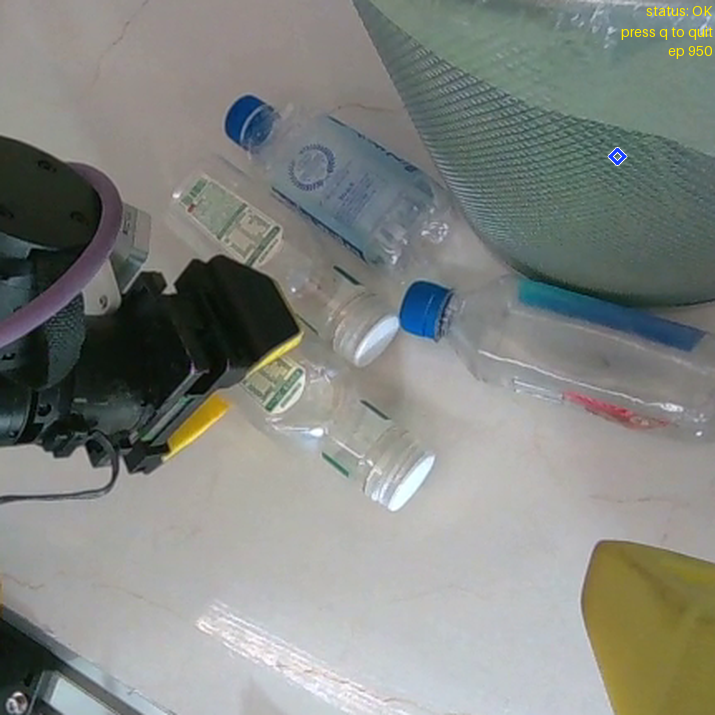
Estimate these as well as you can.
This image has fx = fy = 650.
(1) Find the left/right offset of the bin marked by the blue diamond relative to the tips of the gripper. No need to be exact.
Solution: right by 85 mm
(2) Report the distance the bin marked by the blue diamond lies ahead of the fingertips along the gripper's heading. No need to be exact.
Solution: 103 mm
